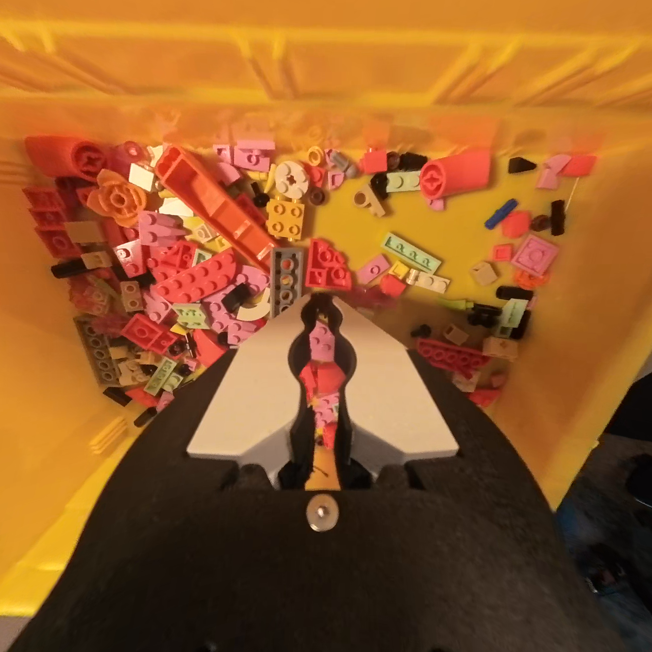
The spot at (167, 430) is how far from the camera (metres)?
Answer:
About 0.07 metres.
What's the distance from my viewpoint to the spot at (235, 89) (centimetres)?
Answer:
7 centimetres or so.
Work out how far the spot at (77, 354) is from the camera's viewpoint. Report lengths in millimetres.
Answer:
It's 161 millimetres away.
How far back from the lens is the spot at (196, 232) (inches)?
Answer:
The spot at (196, 232) sits about 5 inches away.
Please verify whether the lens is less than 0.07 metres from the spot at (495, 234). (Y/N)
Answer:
N.
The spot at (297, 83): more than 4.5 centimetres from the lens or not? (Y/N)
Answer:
Y.
